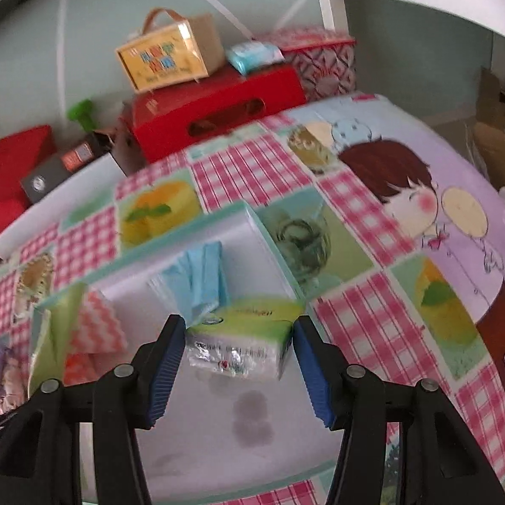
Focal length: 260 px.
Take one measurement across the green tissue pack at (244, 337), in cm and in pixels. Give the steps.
Actual span ≈ 4.7 cm
Endpoints: (187, 337), (291, 337)
Span in the image = 291 - 187 = 104 px
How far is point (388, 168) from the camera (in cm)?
25.2
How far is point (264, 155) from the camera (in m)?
0.32
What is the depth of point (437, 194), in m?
0.21
